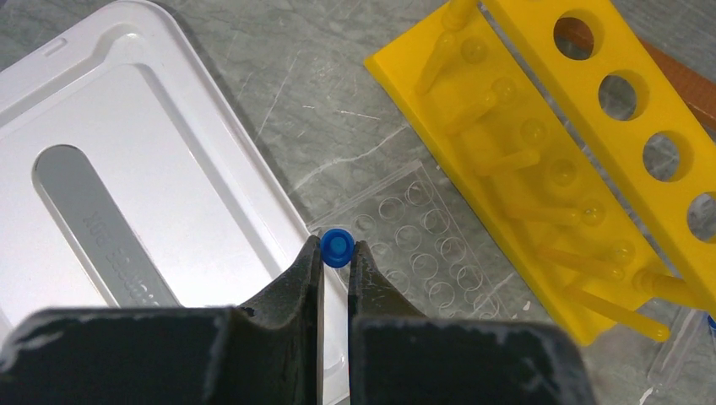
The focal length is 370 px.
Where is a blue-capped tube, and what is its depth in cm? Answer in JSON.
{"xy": [336, 245], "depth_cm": 13.2}
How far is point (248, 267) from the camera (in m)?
0.226
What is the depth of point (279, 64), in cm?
24.1
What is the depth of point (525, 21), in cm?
15.3
